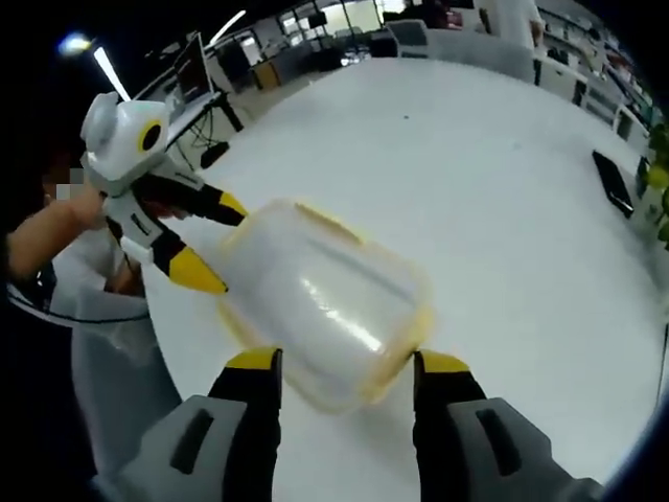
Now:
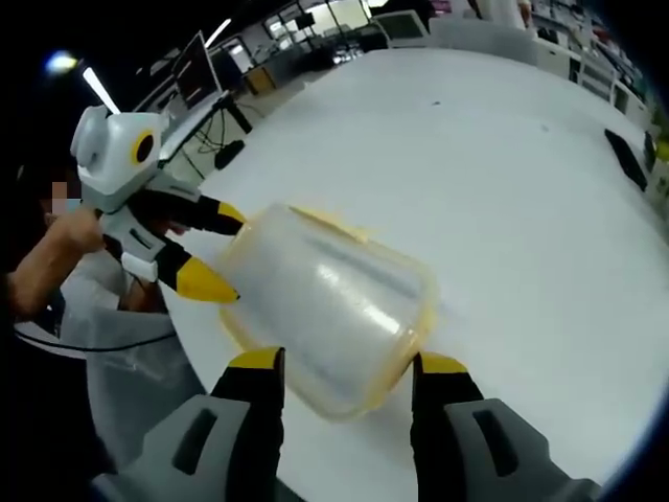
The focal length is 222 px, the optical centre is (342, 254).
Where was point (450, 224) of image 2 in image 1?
[379, 242]
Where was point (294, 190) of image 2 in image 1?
[257, 198]
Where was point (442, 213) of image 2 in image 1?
[375, 231]
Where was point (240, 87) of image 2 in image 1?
[246, 79]
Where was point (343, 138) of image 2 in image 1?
[309, 150]
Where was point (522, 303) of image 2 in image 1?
[439, 328]
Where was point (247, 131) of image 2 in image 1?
[238, 129]
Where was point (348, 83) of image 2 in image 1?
[334, 91]
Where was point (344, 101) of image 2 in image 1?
[323, 111]
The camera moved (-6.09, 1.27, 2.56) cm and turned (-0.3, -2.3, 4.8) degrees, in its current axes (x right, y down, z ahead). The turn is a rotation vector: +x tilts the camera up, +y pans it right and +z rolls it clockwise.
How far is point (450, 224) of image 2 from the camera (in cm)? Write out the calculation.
Match in image 1: (379, 242)
Lens distortion: too large to triangulate
Depth by eye ≈ 20.3 cm
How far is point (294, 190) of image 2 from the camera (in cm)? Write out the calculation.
Match in image 1: (257, 198)
Lens distortion: too large to triangulate
Depth by eye ≈ 31.1 cm
